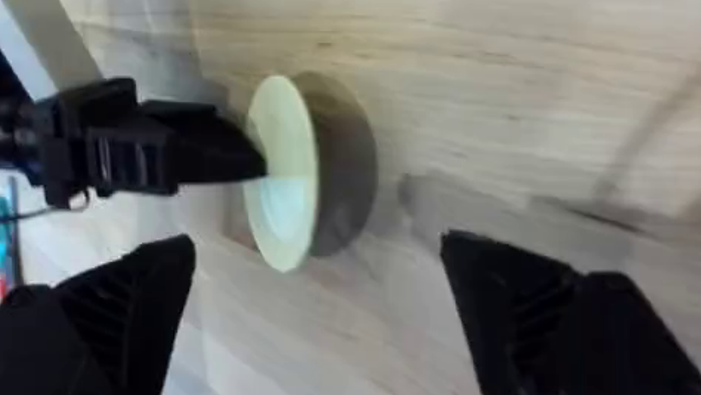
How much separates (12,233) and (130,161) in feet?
1.661

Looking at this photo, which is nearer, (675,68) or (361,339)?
(675,68)

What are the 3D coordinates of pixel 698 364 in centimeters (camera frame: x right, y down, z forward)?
(13.5, 6.5, 21.9)

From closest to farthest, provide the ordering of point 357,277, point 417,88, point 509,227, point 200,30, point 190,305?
point 509,227 → point 417,88 → point 357,277 → point 200,30 → point 190,305

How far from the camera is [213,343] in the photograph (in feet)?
1.406

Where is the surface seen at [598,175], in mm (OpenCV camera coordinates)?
(103, -9, 234)

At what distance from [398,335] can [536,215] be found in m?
0.107

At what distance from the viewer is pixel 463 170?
27.2 cm

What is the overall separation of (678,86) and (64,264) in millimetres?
608

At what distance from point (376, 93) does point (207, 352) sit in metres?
0.265

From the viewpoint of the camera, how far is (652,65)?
0.713 ft

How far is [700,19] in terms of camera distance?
8.13 inches

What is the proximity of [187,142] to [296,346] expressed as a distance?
0.510 ft

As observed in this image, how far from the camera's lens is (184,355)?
0.461 metres

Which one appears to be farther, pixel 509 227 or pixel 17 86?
pixel 17 86

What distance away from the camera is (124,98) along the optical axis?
349mm

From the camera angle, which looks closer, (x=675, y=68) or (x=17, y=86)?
(x=675, y=68)

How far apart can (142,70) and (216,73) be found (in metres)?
0.099

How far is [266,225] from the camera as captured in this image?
0.345m

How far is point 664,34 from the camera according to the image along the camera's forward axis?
214 mm

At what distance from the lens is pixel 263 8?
345 millimetres

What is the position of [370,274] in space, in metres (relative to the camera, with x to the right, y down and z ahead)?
(0.011, 0.045, 0.317)

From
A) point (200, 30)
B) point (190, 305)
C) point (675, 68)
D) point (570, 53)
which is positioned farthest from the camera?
point (190, 305)
